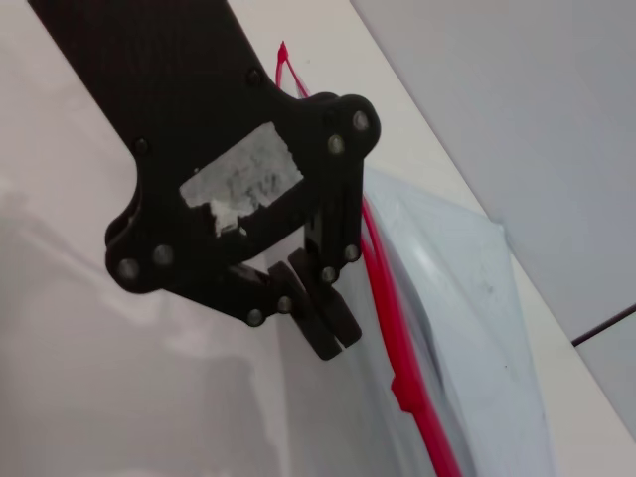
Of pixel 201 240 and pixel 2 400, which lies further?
pixel 2 400

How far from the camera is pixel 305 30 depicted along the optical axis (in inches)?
18.42

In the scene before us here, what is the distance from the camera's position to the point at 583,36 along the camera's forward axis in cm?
36.5

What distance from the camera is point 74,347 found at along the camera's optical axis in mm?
251

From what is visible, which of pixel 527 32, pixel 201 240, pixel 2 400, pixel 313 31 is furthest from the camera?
pixel 313 31

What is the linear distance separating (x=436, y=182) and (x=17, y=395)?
0.982 ft

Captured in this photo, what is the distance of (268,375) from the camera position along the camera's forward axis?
284 mm

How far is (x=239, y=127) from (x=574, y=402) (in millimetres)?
321

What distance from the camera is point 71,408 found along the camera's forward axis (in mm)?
237

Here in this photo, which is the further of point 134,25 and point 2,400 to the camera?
point 2,400

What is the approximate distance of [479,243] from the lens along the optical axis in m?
0.411

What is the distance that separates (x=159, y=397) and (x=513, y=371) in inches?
8.10

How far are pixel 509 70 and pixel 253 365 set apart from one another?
26.5 centimetres

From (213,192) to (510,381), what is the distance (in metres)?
0.270

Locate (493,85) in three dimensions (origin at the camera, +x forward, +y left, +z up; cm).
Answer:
(41.9, -11.7, 10.7)

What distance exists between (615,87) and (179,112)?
31.6 cm

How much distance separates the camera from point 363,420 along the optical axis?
29.2 centimetres

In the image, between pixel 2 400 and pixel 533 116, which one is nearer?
pixel 2 400

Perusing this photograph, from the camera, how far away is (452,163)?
45.6 cm

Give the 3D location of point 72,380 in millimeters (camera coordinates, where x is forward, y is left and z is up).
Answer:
(243, 101, -56)

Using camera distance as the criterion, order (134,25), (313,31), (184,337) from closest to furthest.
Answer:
(134,25) → (184,337) → (313,31)

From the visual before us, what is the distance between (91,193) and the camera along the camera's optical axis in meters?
0.297

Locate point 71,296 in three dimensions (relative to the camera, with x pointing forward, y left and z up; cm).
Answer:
(26.2, 11.0, -2.5)
